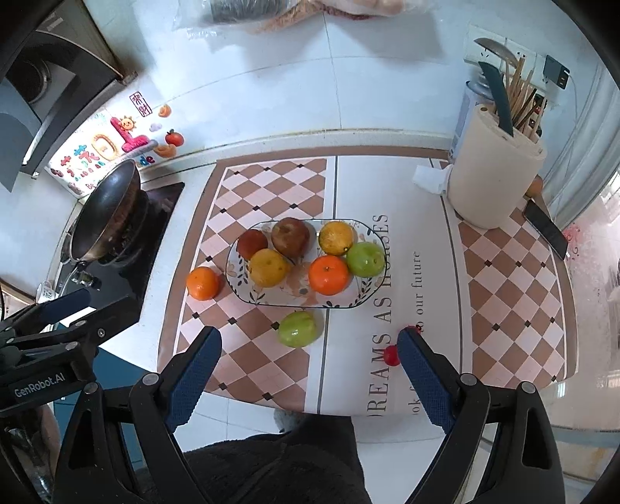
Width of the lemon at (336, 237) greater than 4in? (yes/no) no
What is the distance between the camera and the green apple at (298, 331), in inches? ~13.2in
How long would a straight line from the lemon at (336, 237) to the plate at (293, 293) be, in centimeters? ~11.6cm
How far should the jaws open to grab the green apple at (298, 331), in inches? ~2.3in
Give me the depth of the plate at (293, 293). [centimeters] ~39.6cm
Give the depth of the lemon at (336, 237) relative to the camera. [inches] ~14.5in
